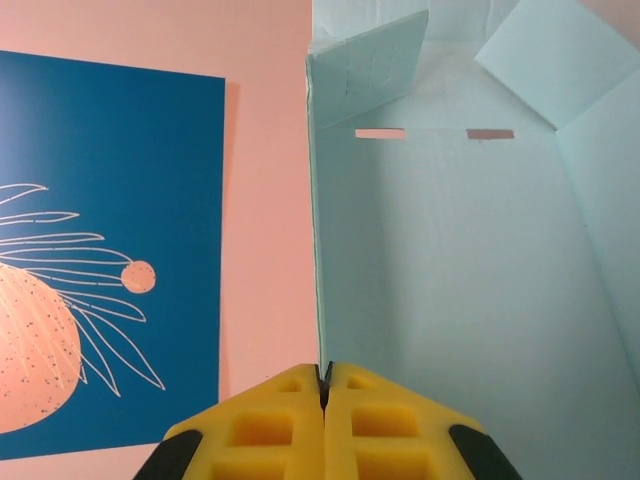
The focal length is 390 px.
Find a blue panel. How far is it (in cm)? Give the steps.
Position in the image: (119, 251)
Edges: (112, 448), (113, 66)
Apparent size = √((113 − 112)² + (448 − 66)²) = 382 px
Physical size ≈ 41.9 cm
Depth = focal length × physical size ÷ apparent size = 390 × 41.9 ÷ 382 = 42.8 cm
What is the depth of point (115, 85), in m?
0.42
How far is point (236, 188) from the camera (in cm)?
45.6
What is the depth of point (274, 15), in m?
0.46
